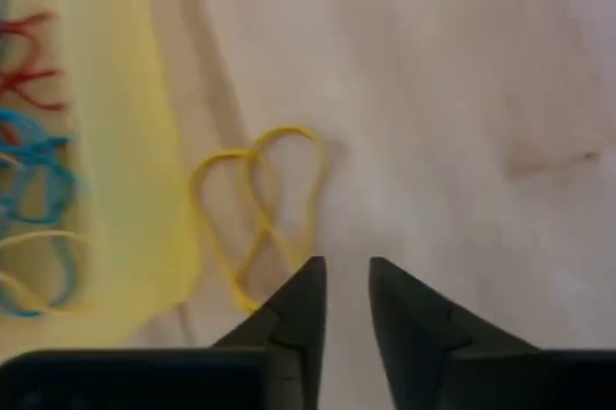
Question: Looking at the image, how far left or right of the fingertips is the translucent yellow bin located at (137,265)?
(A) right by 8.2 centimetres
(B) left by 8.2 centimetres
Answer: B

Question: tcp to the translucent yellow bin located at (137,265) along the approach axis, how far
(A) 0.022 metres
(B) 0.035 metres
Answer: B

